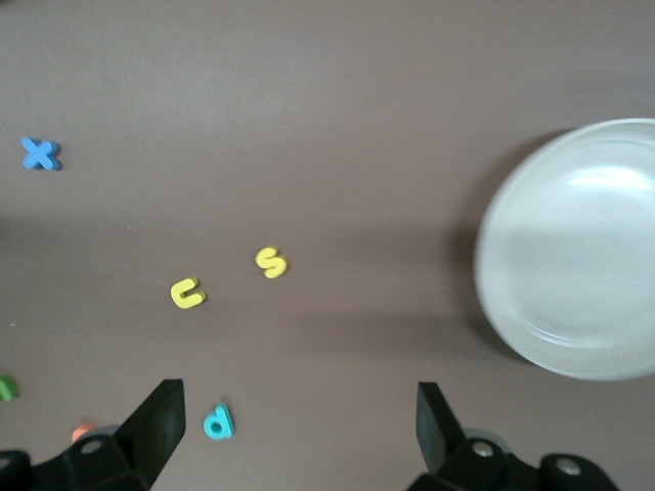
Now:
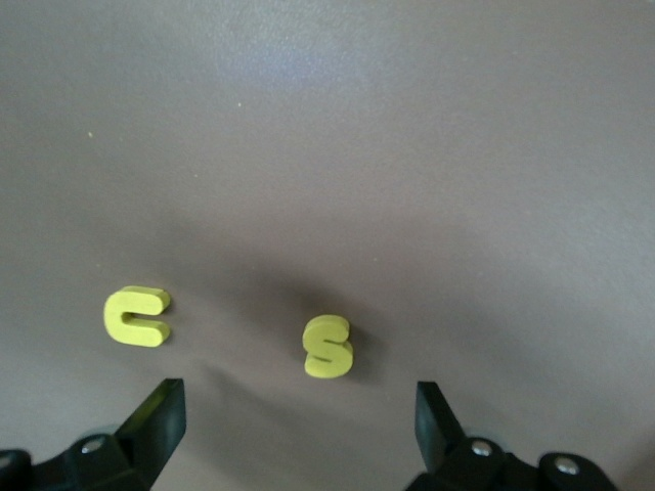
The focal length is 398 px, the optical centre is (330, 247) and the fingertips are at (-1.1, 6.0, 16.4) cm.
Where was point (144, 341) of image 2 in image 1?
[194, 302]
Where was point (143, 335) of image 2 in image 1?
[193, 299]
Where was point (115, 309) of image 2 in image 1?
[176, 292]
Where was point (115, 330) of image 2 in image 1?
[179, 303]
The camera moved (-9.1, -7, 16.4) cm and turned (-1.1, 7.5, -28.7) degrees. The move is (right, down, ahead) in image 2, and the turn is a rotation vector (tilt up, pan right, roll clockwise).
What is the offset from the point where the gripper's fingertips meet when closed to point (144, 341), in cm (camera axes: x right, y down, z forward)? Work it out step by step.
Match in image 1: (194, 302)
Lens distortion: small
Corrected for the turn = (194, 302) rotated by (1.1, -7.5, 28.7) degrees = (126, 208)
Disparity in y = 208 - 341 = -133 px
Pixels from centre = 208 - 247 = -39 px
Depth = (focal length · move down - pixels from centre · move ahead) / disparity = (398 · (-7) - (-39) · 16.4) / (-133) = (-2786 - (-639.6)) / (-133) = -2146.4 / (-133) = 16.1 cm
Right of the camera = (x - centre x) · depth / focal length = (144 - 330) · 16.1 / 398 = -7.5 cm
Down from the camera = (y - centre y) · depth / focal length = (341 - 247) · 16.1 / 398 = 3.8 cm
Offset = (right, down, depth) - fingertips = (-7.5, 3.8, 16.1) - (-1.1, 6.0, 16.4) = (-6.4, -2.2, -0.3) cm
Would the fingertips close on that exact spot? no
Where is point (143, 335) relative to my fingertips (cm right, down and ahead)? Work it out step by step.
Match in image 1: (193, 299)
Lens distortion: small
Corrected for the turn = (193, 299) rotated by (1.1, -7.5, 28.7) degrees = (127, 205)
Disparity in y = 205 - 335 = -130 px
Pixels from centre = 205 - 247 = -42 px
Depth = (focal length · move down - pixels from centre · move ahead) / disparity = (398 · (-7) - (-42) · 16.4) / (-130) = (-2786 - (-688.8)) / (-130) = -2097.2 / (-130) = 16.1 cm
Right of the camera = (x - centre x) · depth / focal length = (143 - 330) · 16.1 / 398 = -7.6 cm
Down from the camera = (y - centre y) · depth / focal length = (335 - 247) · 16.1 / 398 = 3.6 cm
Offset = (right, down, depth) - fingertips = (-7.6, 3.6, 16.1) - (-1.1, 6.0, 16.4) = (-6.5, -2.4, -0.3) cm
Would the fingertips close on that exact spot? no
